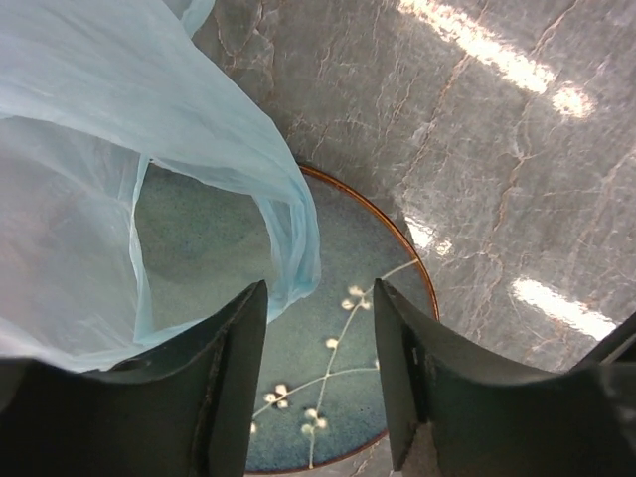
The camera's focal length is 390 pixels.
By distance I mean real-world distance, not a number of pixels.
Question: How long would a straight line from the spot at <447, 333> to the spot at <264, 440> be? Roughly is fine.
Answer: 20 centimetres

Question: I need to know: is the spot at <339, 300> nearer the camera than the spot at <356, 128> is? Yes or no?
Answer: no

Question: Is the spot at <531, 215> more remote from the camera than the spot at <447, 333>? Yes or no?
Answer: yes

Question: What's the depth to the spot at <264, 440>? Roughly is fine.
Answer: 25 centimetres

